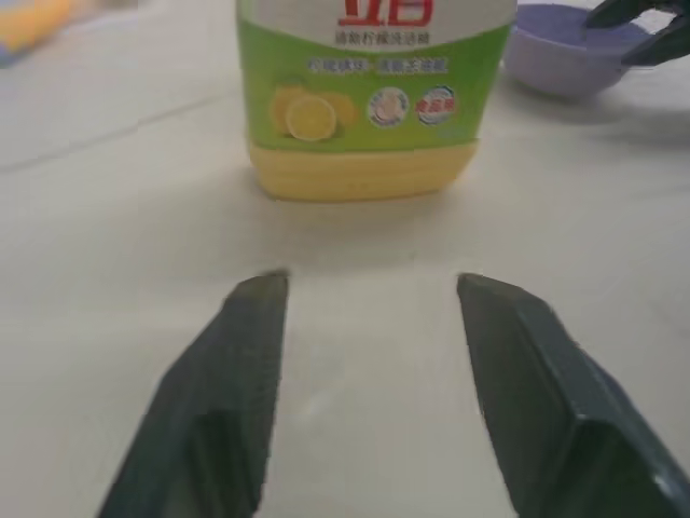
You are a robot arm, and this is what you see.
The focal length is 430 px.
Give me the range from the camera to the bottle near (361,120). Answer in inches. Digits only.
8.3
